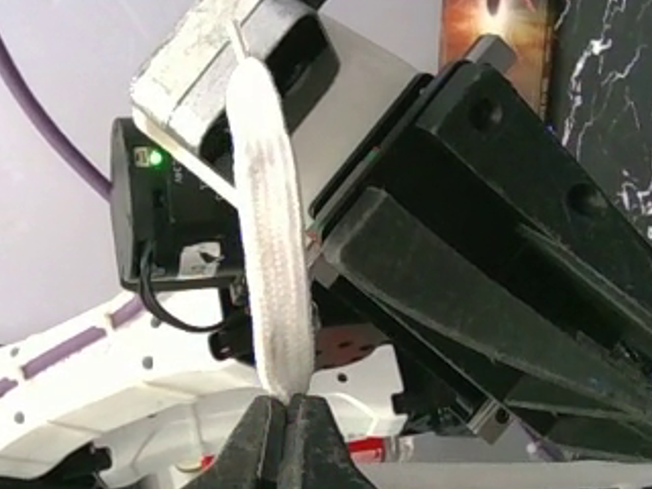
Q1. How far away does point (575, 149) sit from the point where this was shot in centimetres?
A1. It's about 61.4 centimetres away.

Q2. Is point (29, 182) further back in the scene than point (324, 233)?
A2. Yep

Q3. In this picture, how far from the camera is point (420, 78) in centimetres?
A3. 23.8 centimetres from the camera.

Q4. Give me the depth of point (149, 223). In centimetres, please.
A4. It's roughly 28.5 centimetres from the lens.

Q5. At what distance from the camera does point (212, 483) appear in centimetres?
A5. It's about 9.9 centimetres away.

Q6. Point (96, 314) is how far from the camera in centimetres?
A6. Roughly 41.8 centimetres from the viewpoint.

Q7. Length of the straight line joining point (420, 78) and point (324, 233) in centimetres?
A7. I'd say 4.9 centimetres.

